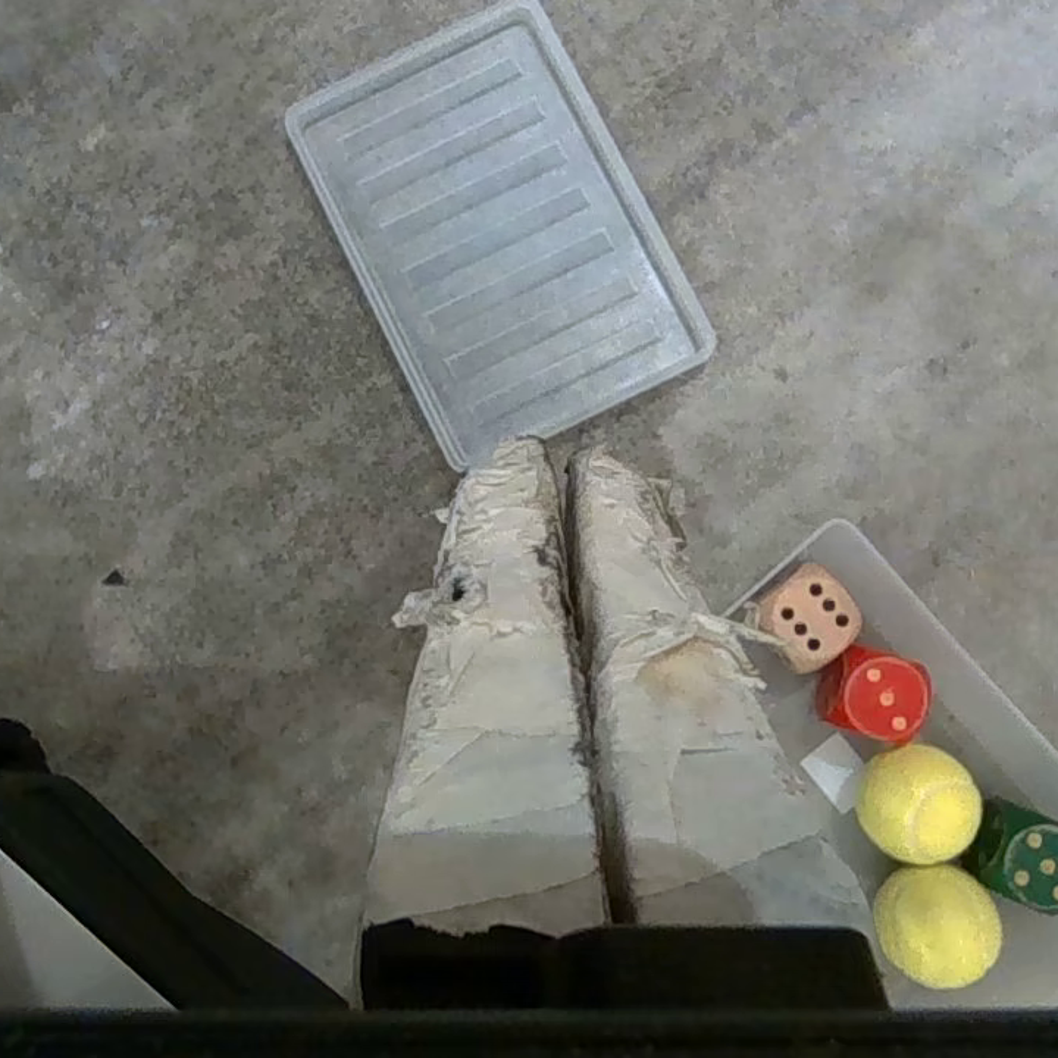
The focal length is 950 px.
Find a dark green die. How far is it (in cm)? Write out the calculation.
Pixel: (1032, 854)
Edges: (1012, 900), (1047, 818)
Apparent size = √((1047 − 1012)² + (900 − 818)²) = 89 px
Real size ≈ 4.8 cm
Depth = focal length × real size / apparent size = 950 × 4.8 / 89 = 51.2 cm
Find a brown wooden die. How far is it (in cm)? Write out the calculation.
Pixel: (808, 612)
Edges: (781, 582), (839, 654)
Apparent size = √((839 − 781)² + (654 − 582)²) = 92 px
Real size ≈ 5.1 cm
Depth = focal length × real size / apparent size = 950 × 5.1 / 92 = 52.7 cm
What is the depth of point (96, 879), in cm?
37.4
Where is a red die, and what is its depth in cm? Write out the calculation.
Pixel: (875, 688)
Edges: (861, 734), (888, 653)
Apparent size = √((888 − 861)² + (734 − 653)²) = 85 px
Real size ≈ 4.7 cm
Depth = focal length × real size / apparent size = 950 × 4.7 / 85 = 52.5 cm
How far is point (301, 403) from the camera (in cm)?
60.0
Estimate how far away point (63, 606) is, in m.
0.60
